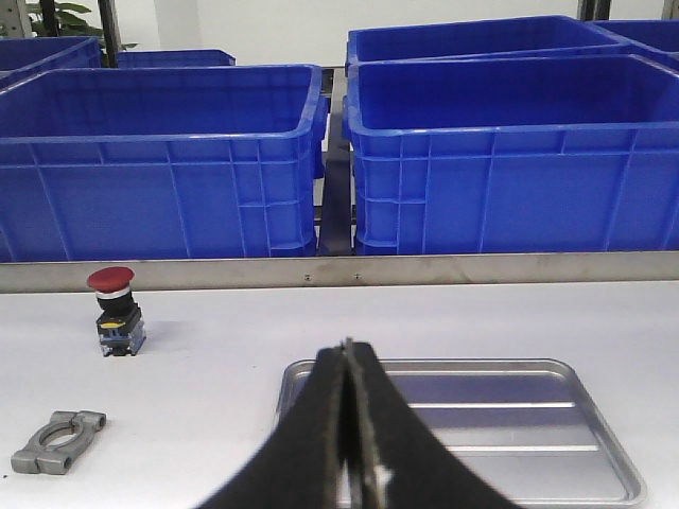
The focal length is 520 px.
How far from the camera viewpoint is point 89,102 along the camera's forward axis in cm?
80.7

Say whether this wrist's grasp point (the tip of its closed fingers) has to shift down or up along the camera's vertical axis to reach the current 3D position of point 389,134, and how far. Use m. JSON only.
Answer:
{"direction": "up", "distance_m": 0.139}

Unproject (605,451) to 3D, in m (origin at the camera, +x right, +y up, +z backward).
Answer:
(0.180, -0.139, -0.352)

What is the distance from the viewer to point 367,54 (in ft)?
3.404

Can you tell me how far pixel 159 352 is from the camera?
18.99 inches

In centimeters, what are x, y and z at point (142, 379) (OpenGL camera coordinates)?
(-16.4, -11.6, -44.6)

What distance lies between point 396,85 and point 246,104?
22.9cm

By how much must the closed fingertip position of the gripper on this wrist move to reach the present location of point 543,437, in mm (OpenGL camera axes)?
(141, -104, -250)

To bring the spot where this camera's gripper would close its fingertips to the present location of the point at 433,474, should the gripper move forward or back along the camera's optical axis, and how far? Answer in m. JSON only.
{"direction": "back", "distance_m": 0.049}

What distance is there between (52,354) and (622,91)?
79.6 centimetres

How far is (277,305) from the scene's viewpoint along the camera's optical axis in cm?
55.4

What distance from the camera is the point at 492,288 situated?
0.571 metres

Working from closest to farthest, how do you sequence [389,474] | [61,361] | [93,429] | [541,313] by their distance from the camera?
[389,474]
[93,429]
[61,361]
[541,313]

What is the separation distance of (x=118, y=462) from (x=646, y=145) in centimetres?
53.6

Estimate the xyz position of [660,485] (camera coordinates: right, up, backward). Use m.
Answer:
(0.204, -0.152, -0.330)

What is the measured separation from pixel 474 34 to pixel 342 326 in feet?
2.486

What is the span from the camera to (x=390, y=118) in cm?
80.4

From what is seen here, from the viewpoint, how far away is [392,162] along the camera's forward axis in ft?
1.741

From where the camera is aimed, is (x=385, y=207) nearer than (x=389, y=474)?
No

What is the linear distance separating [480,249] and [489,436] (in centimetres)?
25.3

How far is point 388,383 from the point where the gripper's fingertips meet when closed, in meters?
0.027

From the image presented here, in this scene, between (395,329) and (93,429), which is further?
(395,329)

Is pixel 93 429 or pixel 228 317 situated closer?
pixel 93 429

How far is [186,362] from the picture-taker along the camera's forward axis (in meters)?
0.467

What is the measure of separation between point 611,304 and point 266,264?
0.362 metres

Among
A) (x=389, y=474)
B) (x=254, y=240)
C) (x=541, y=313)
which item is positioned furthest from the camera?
(x=254, y=240)

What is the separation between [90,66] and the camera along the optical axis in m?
1.022
